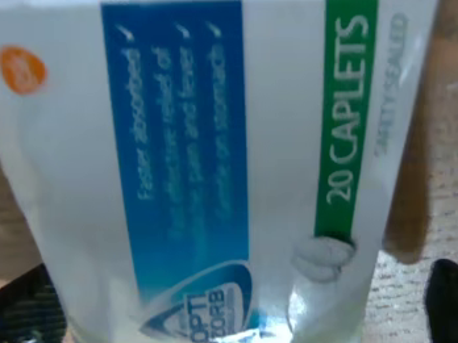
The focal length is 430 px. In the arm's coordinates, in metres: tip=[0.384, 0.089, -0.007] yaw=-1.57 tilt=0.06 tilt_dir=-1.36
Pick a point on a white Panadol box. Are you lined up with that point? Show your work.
White Panadol box: pixel (198, 84)
Going straight down, the gripper lands at: (232, 270)
Gap right in the picture ≈ -0.005 m
Gap up in the picture ≈ 0.056 m
Picture right, in the arm's axes = (cos(yaw), sin(yaw)) = (cos(-1.57), sin(-1.57)) = (0.001, -1.000)
Picture up, in the arm's axes = (-sin(yaw), cos(yaw)) = (1.000, 0.001)
Move = gap right * picture right + gap up * picture up = -0.005 * (0.001, -1.000) + 0.056 * (1.000, 0.001) = (0.056, 0.005) m
New position = tip + move = (0.384, 0.089) + (0.056, 0.005) = (0.440, 0.094) m
Length of the move = sqrt(0.056^2 + 0.005^2) = 0.056 m
Lined up (within 0.02 m)? 0.056 >= 0.02, so no
